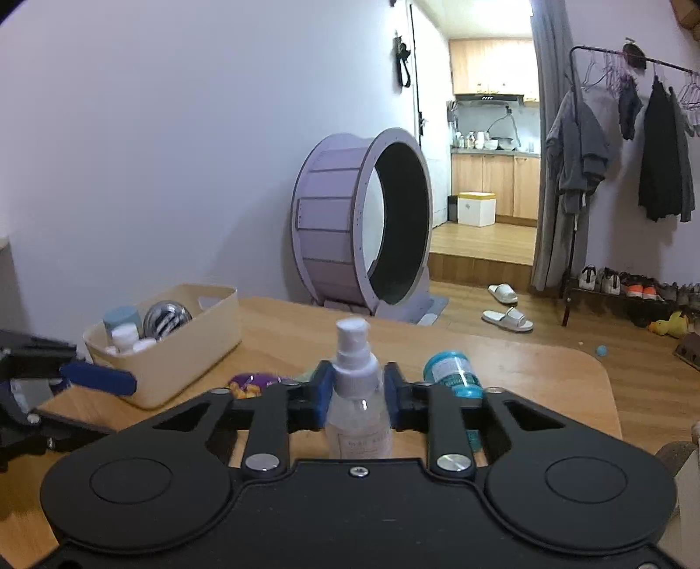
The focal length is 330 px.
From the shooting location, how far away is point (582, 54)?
3.488 feet

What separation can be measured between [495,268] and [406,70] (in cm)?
153.7

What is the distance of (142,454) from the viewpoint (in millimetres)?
52

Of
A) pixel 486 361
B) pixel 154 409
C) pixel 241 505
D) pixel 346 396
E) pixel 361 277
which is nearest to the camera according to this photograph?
pixel 241 505

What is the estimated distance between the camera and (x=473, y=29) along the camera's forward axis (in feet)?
8.43

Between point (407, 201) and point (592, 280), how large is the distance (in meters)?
1.09

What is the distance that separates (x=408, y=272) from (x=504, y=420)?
1.62 metres

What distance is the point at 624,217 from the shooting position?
136.0cm

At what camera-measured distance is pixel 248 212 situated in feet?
3.71

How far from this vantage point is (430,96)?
253.6 centimetres

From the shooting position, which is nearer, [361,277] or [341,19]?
[361,277]

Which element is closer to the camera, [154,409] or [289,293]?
[154,409]

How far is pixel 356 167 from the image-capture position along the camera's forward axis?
3.521 ft

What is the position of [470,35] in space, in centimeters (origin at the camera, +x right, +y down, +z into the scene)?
(126.7, -290.9, 270.6)

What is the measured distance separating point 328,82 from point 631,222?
181.2cm

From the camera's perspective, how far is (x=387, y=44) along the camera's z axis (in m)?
1.76

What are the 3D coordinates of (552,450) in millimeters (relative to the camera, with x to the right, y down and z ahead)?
(43, 36, 57)
